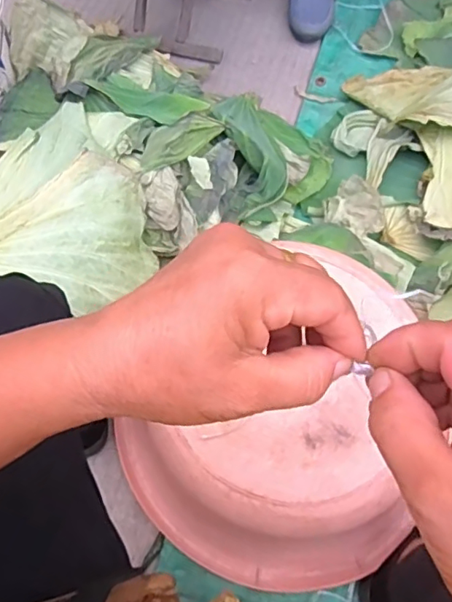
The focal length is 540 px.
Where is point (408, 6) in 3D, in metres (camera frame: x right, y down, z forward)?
(0.419, -0.677, 1.199)

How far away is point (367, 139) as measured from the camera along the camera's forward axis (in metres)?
1.009

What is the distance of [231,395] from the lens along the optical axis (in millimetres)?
202

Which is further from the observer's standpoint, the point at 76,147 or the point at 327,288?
the point at 76,147

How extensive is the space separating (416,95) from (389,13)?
301mm

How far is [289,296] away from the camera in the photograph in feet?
0.645

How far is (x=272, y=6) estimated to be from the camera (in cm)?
121.9

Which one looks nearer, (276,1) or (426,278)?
(426,278)

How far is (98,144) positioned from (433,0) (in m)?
0.877

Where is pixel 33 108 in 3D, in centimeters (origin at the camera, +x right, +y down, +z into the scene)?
(-36.8, -36.8, 98.0)

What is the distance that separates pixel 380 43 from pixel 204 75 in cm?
39.4

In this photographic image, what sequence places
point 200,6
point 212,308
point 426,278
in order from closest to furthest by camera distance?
point 212,308
point 426,278
point 200,6

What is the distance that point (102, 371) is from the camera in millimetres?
200

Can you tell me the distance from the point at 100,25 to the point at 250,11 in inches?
13.92

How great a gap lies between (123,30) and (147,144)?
432 millimetres

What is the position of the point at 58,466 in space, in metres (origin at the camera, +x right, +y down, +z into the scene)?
(-0.147, 0.144, 0.478)

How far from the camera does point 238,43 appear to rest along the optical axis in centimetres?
116.8

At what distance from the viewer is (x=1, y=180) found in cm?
88.2

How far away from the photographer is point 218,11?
1.193 meters

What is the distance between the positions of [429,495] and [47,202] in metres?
0.788

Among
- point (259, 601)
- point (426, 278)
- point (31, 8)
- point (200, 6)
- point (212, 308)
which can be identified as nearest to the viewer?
point (212, 308)

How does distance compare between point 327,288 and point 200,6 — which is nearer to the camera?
point 327,288

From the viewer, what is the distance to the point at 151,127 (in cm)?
88.2
